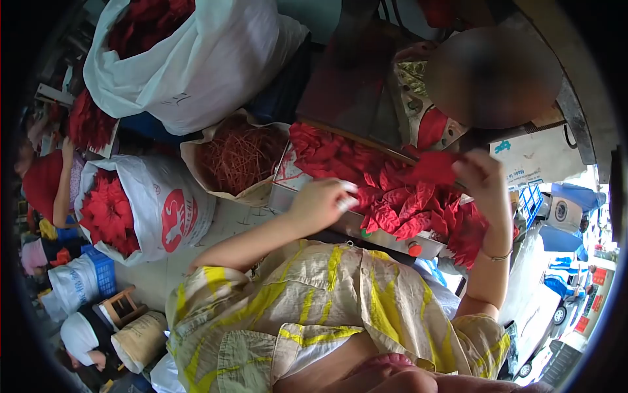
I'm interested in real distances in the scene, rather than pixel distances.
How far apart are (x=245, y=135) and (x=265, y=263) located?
0.383 meters

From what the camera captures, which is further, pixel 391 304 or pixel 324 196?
pixel 324 196

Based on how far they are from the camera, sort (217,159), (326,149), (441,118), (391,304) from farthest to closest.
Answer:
(217,159) → (326,149) → (441,118) → (391,304)

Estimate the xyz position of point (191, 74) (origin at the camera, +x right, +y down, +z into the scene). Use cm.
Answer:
(-19.0, -18.3, 21.5)

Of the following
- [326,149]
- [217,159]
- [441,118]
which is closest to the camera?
[441,118]

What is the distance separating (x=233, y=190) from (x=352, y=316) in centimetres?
49.9

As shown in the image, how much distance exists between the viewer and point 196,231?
91.6cm

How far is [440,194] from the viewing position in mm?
431

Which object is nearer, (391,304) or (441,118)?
(391,304)

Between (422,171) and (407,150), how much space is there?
0.049 metres

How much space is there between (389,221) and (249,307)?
1.148ft

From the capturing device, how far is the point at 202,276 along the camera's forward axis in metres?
0.241

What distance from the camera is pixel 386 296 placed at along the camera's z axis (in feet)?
0.810

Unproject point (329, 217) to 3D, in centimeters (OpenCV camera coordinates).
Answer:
(2.0, 3.6, 35.2)

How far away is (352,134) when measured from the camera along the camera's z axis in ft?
1.167

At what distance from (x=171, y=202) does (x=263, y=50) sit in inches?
24.66

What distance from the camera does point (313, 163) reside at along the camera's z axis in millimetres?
446

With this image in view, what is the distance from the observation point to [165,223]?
1.887 ft

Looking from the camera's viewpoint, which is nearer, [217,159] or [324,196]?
[324,196]

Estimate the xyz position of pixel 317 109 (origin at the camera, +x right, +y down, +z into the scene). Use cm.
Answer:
(-0.1, -15.9, 34.5)

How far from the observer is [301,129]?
17.58 inches

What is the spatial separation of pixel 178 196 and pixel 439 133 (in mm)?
882

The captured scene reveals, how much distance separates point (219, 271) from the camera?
0.269 meters
